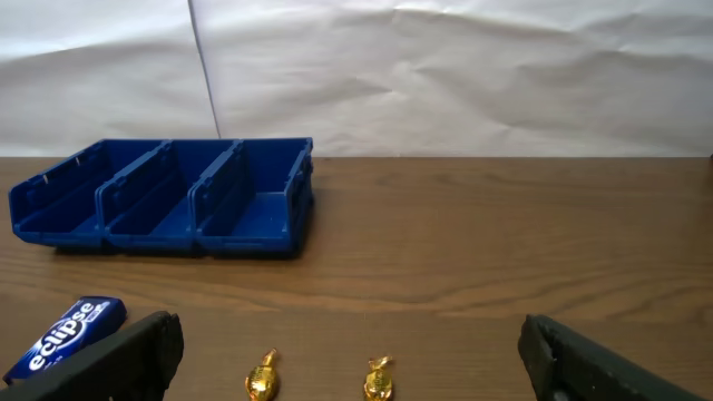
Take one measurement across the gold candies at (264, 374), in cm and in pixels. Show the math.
Physical span: about 2.0 cm
Edges: (248, 374), (276, 374)
Span in the image = 276 - 248 = 28 px
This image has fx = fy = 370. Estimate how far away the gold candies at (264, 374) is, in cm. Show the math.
Distance = focal length * physical span / span in the image = 370 * 2.0 / 28 = 26.4 cm
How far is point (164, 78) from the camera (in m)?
0.567
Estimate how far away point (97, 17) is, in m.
0.533
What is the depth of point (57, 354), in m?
0.264
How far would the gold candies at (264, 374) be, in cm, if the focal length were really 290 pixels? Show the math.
Distance = focal length * physical span / span in the image = 290 * 2.0 / 28 = 20.7 cm
